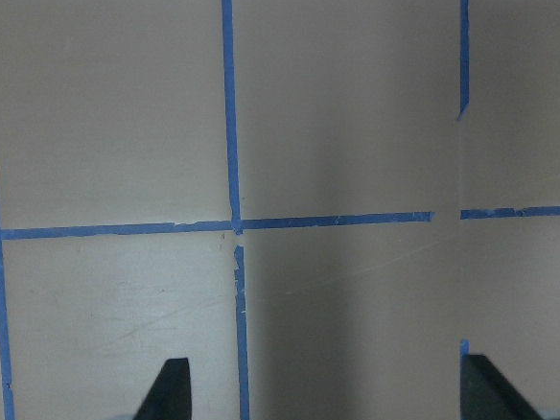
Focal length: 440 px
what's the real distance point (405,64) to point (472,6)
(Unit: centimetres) ~9.3 cm
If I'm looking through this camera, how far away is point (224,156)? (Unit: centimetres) ~45.1 cm
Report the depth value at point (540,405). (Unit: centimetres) ~48.9 cm
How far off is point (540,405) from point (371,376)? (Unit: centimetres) ~19.6 cm
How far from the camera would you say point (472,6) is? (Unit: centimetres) ~45.2 cm
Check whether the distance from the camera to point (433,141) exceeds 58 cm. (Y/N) N
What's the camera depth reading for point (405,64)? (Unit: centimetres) ~45.3 cm
